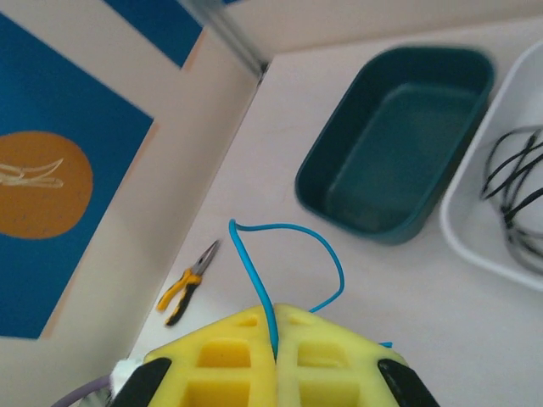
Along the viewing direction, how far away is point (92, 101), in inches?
approx. 20.6 in
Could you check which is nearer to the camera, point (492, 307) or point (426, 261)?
point (492, 307)
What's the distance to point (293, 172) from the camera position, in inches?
approx. 20.7 in
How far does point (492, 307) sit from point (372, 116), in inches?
approx. 11.0 in
